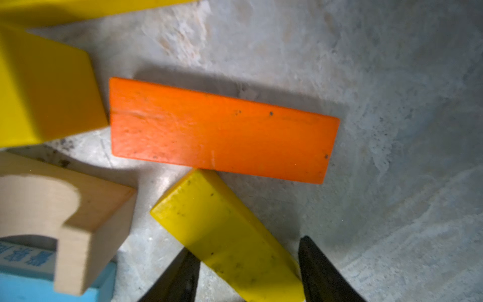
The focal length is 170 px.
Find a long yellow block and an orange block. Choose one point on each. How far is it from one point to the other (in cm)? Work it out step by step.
Long yellow block: pixel (200, 211), depth ≈ 7.5 cm
Orange block: pixel (171, 125), depth ≈ 6.5 cm
Offset across the image ≈ 3.5 cm
Depth offset = 7.5 - 6.5 = 1.0 cm
Straight-line distance = √(offset across the image² + depth offset²) = √(3.5² + 1.0²) = 3.6 cm
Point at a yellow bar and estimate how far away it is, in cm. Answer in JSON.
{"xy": [59, 13], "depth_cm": 5.9}
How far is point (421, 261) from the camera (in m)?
0.113
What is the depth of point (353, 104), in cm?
8.3
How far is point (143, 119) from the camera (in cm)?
6.4
